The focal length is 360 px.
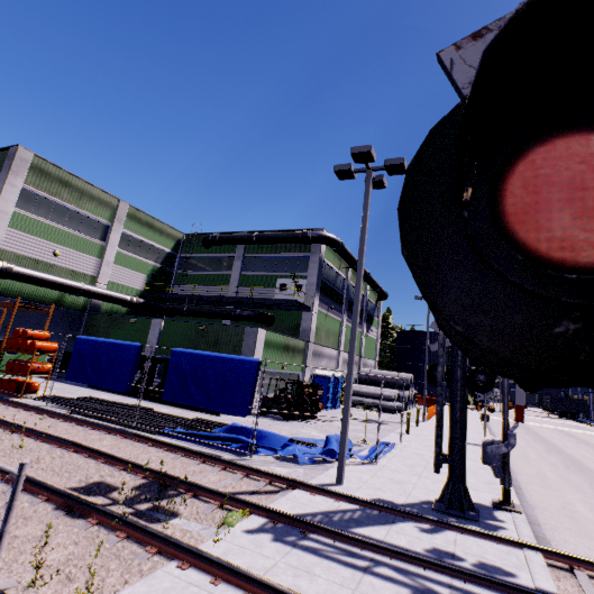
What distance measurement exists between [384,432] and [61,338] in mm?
24431

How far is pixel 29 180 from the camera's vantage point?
2549 cm

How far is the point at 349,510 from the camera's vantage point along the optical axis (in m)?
8.46

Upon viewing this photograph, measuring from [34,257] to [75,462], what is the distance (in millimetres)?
22275

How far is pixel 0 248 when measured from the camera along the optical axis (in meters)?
24.4

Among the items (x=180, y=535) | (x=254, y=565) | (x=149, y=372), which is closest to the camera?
(x=254, y=565)

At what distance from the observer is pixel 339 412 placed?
28.6 meters

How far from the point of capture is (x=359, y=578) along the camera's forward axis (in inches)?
227

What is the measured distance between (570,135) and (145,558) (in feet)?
23.2

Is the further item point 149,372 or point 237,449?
point 149,372

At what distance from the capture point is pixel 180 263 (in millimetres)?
38269

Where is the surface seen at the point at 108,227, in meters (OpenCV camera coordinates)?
(-16.04, -6.07, 31.15)

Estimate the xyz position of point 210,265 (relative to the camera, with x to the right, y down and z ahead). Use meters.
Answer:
(-8.61, -3.30, 36.46)

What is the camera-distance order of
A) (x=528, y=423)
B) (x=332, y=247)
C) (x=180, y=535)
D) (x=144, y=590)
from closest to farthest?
(x=144, y=590) < (x=180, y=535) < (x=332, y=247) < (x=528, y=423)

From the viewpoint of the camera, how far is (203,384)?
13.5 meters

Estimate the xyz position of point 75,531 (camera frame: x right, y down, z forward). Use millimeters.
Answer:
(-3538, 3742, 6240)

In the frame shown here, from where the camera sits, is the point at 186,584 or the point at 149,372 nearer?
the point at 186,584

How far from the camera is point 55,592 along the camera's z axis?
4817 millimetres

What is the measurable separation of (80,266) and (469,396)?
198 feet

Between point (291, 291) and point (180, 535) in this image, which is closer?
point (180, 535)

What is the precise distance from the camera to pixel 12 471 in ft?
9.42

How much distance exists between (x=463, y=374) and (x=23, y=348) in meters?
20.1

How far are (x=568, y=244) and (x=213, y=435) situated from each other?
1412 cm
